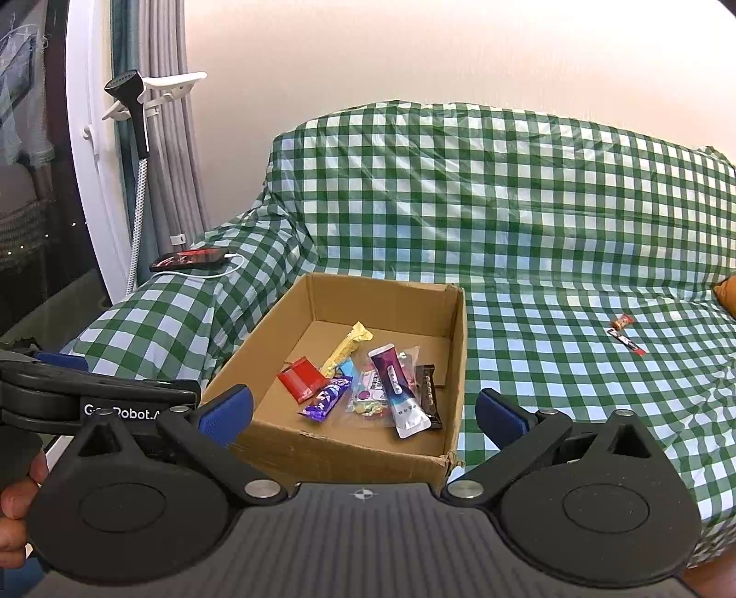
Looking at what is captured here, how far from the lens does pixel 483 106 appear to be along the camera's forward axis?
72.1cm

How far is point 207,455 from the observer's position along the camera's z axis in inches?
2.60

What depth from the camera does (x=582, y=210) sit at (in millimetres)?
711

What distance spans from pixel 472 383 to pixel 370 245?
1.494 ft

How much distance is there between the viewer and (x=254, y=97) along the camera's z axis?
931 millimetres

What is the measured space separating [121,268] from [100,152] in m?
0.459

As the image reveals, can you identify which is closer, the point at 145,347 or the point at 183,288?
the point at 145,347

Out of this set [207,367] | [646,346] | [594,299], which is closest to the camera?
[207,367]

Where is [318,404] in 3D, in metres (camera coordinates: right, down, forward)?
(-0.060, 0.125, 0.435)

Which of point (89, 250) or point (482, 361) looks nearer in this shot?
point (482, 361)

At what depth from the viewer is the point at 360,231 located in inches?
33.67

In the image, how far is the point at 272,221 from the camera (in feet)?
2.709

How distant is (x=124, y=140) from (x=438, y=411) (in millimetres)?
1123

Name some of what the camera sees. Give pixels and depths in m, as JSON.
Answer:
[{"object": "cardboard box", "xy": [349, 449], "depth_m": 0.304}]

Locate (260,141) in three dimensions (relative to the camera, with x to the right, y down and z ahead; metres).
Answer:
(-0.342, -0.548, 1.005)

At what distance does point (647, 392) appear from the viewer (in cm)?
45.1

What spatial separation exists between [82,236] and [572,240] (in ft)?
5.093

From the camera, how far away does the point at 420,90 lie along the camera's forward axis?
0.831m
